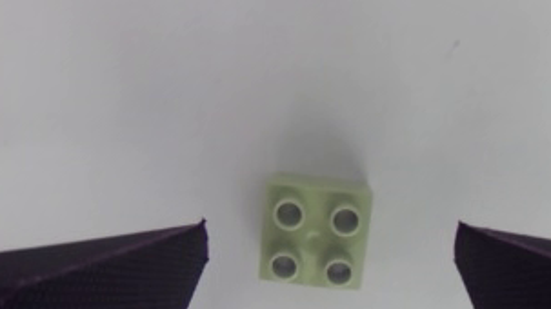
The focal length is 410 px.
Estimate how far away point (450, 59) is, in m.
0.138
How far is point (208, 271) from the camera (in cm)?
14.0
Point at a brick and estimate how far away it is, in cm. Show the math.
Location: (319, 233)
Edge pixels: (264, 226), (367, 236)
Size in the image = sqrt((367 - 264)^2 + (236 - 226)^2) = 103 px
True size ≈ 3.1 cm
Distance = focal length * true size / size in the image = 410 * 3.1 / 103 = 12.3 cm
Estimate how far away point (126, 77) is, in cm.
13.5
